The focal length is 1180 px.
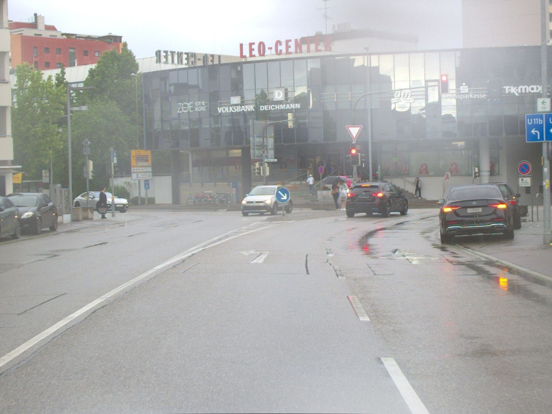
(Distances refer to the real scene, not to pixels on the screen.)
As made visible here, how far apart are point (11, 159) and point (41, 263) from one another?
37234mm

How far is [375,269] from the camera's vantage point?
72.3ft

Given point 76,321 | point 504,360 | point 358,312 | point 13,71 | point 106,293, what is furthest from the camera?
point 13,71

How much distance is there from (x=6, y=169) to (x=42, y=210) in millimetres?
18782

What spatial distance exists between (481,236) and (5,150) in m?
38.0

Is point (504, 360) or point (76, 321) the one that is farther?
point (76, 321)

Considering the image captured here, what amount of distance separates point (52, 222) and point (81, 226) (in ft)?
11.6

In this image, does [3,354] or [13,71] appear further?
[13,71]

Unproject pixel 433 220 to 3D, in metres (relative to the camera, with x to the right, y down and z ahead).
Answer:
(3.61, 0.31, 27.08)

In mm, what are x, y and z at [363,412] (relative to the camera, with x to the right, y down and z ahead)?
(586, 1370, 7959)

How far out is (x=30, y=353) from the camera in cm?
1054

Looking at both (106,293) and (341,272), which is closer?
(106,293)

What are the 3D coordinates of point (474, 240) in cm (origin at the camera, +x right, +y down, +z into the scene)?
(451, 75, 2699)

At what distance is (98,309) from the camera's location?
1416 cm

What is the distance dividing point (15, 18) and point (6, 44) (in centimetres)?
174

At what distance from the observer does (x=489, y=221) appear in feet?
94.7

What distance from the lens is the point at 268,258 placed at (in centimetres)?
2427

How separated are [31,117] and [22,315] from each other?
5801cm

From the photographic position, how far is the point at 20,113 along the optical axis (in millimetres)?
61033

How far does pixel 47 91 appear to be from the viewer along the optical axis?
72.0 m

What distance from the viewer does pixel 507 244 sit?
27880 millimetres

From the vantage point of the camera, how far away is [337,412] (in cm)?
790

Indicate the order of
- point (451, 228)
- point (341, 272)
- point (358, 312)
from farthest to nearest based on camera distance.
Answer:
1. point (451, 228)
2. point (341, 272)
3. point (358, 312)
